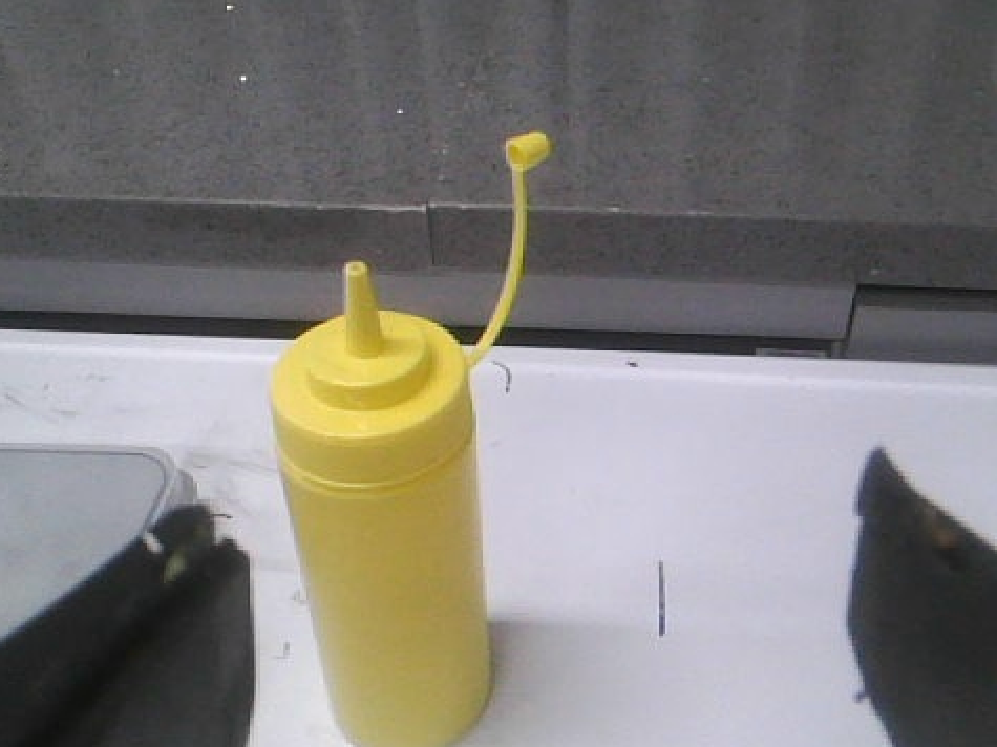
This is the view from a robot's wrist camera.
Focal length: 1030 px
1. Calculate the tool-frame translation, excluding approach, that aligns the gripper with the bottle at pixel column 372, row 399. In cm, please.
4.7 centimeters to the left, then 6.1 centimeters down
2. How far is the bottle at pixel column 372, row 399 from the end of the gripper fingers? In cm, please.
18.3 centimeters
